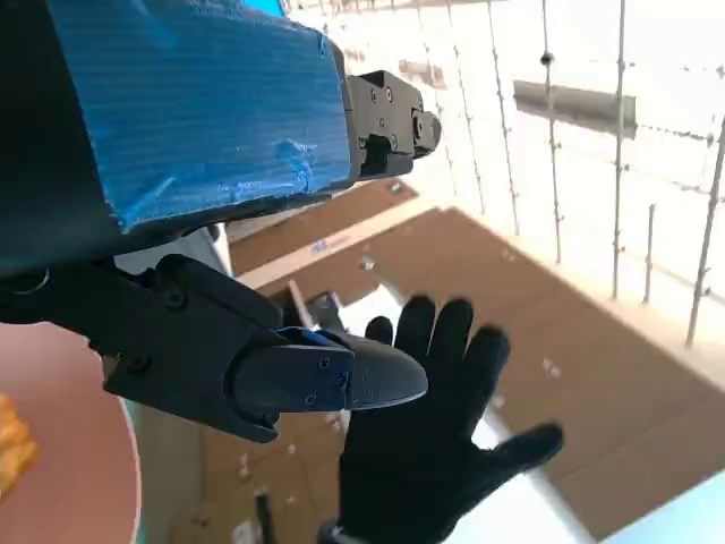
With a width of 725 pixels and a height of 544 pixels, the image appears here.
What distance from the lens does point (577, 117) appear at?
302.4 centimetres

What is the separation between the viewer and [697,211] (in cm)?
249.2

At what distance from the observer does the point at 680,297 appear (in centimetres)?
275.6

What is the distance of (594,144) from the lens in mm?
2977

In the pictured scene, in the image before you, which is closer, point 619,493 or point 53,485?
point 53,485

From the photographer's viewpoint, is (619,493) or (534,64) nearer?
(619,493)

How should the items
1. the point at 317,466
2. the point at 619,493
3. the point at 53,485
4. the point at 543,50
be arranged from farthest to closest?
the point at 543,50 → the point at 317,466 → the point at 619,493 → the point at 53,485

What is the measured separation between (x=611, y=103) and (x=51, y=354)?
3234 mm

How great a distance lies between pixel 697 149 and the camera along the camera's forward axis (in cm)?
238.9

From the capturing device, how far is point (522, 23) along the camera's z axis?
317.0 cm

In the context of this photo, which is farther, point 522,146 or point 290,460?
point 522,146

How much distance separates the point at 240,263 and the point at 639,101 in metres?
3.46

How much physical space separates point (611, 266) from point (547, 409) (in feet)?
4.90

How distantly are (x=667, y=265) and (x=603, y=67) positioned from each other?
130.3 centimetres

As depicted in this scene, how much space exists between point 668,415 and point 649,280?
47.75 inches

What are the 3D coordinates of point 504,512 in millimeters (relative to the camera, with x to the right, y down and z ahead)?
(650, 1077, 1993)

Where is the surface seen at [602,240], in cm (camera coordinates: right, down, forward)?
(174.1, -24.5, 319.0)

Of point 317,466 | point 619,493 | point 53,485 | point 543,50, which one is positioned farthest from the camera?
point 543,50

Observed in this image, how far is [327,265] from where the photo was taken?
3949mm

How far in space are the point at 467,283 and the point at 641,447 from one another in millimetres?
1491

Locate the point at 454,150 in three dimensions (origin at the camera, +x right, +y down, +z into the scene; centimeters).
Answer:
(95.0, -126.3, 449.8)

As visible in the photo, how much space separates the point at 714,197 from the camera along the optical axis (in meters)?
2.33

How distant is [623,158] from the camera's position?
280.8 centimetres
